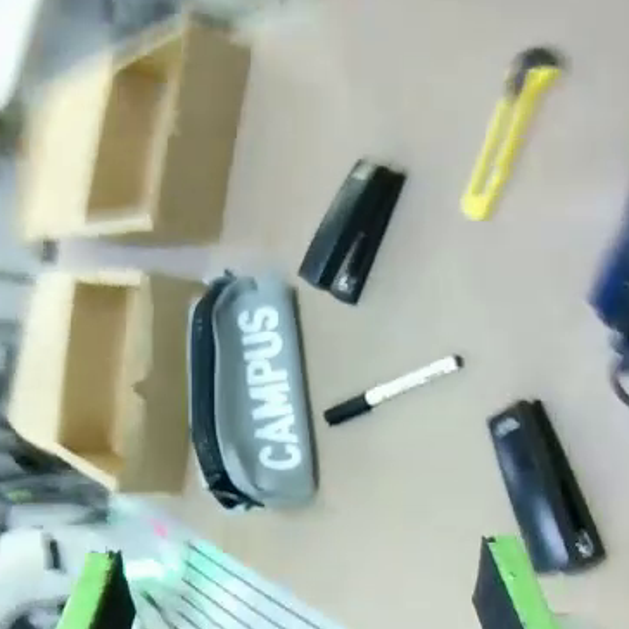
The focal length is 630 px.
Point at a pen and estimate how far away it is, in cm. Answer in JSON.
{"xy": [358, 405], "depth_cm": 51.5}
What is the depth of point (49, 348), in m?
0.819
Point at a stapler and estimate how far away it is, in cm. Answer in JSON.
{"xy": [343, 249], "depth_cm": 49.4}
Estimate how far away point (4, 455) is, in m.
2.560
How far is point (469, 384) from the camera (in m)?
0.446
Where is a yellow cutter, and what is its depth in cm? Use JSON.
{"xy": [534, 71], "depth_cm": 39.5}
